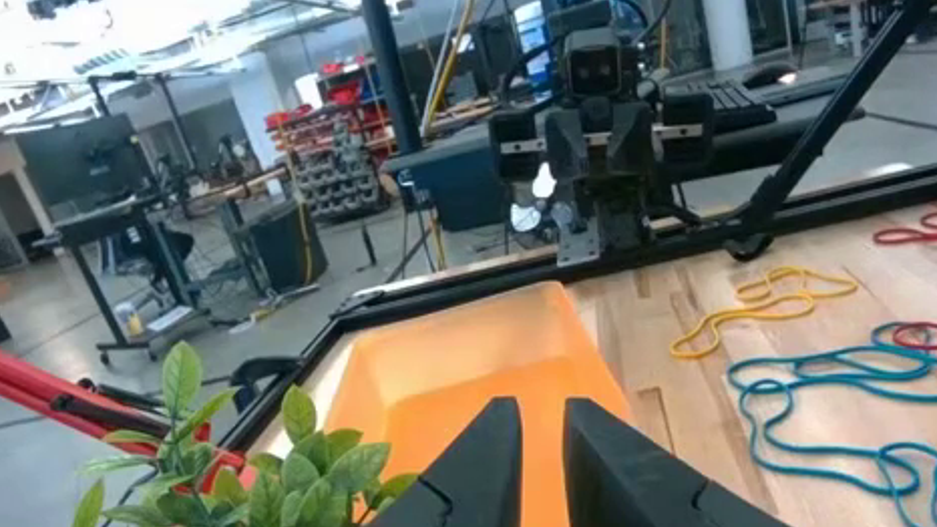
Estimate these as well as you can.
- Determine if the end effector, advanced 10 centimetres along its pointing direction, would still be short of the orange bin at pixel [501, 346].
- yes
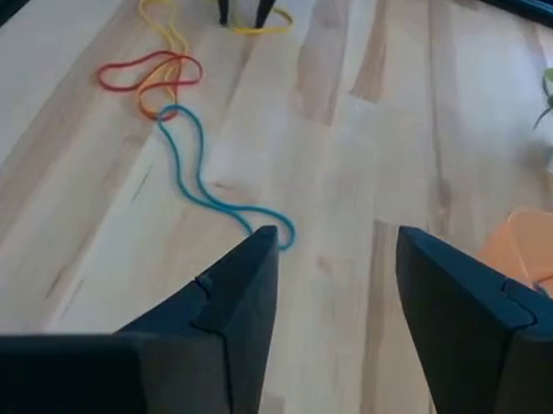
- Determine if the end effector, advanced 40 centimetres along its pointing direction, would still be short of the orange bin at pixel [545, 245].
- no
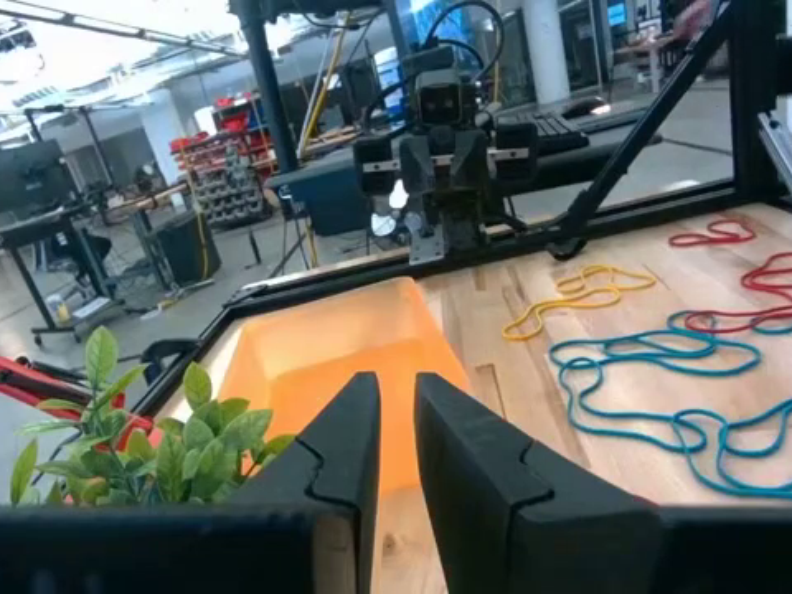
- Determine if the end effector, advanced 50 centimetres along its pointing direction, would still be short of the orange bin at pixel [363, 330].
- no
